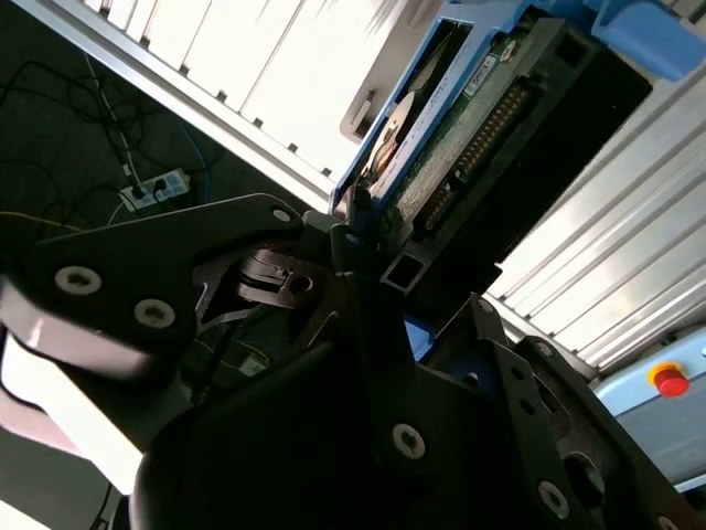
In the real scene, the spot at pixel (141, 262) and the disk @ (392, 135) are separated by 122 millimetres, point to point.
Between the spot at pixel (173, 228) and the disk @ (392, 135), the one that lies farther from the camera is the disk @ (392, 135).
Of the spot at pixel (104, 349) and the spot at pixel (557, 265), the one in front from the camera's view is the spot at pixel (104, 349).
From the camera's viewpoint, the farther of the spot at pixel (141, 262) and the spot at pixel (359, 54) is the spot at pixel (359, 54).
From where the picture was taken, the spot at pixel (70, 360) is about 67 millimetres away.
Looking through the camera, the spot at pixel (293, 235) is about 112 millimetres away.
